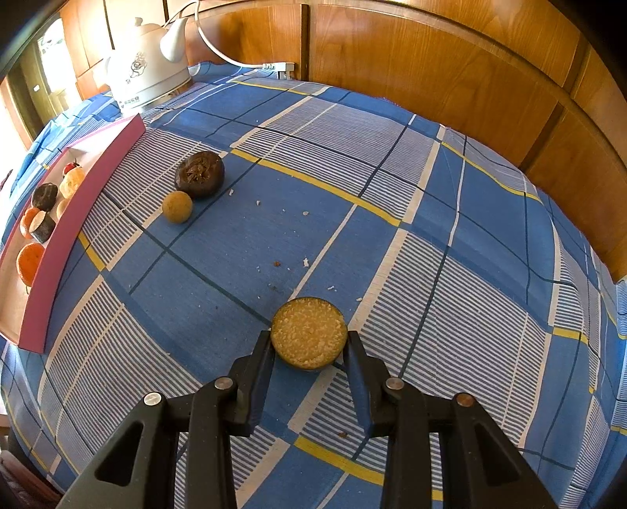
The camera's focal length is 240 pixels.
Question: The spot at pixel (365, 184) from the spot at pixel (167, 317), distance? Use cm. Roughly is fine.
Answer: Straight line: 17cm.

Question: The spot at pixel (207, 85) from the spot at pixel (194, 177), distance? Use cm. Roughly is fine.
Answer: Straight line: 30cm.

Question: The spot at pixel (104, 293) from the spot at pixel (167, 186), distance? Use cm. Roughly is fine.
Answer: Straight line: 11cm.

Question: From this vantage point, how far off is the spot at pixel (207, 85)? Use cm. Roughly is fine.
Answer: The camera is 29cm from the spot at pixel (207, 85).

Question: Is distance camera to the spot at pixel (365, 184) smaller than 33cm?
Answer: Yep.

